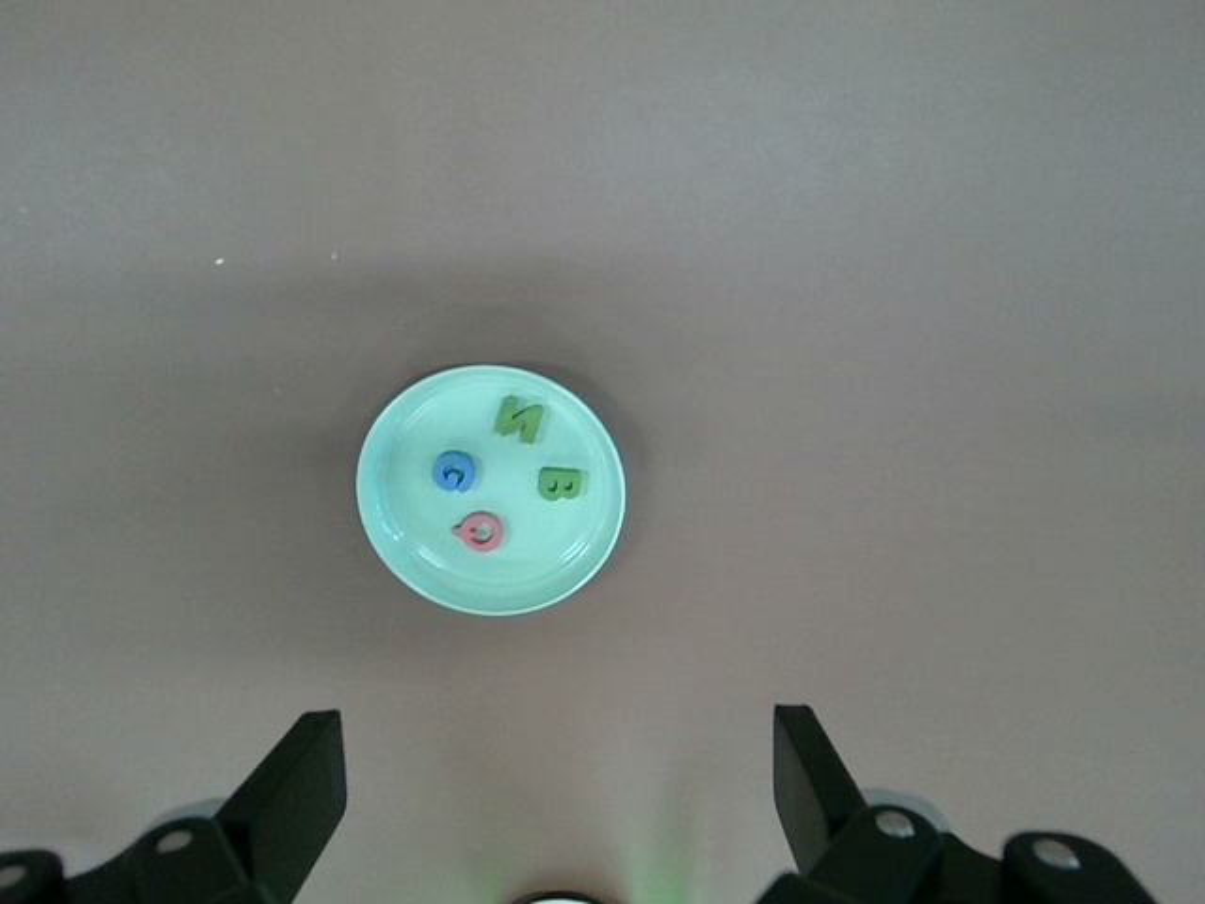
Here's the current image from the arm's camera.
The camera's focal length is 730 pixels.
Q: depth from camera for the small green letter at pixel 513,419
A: 54.1 centimeters
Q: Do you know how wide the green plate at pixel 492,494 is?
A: 19.7 centimeters
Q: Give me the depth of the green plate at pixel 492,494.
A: 56.2 centimeters
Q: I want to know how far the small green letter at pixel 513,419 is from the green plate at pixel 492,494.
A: 6.3 centimeters
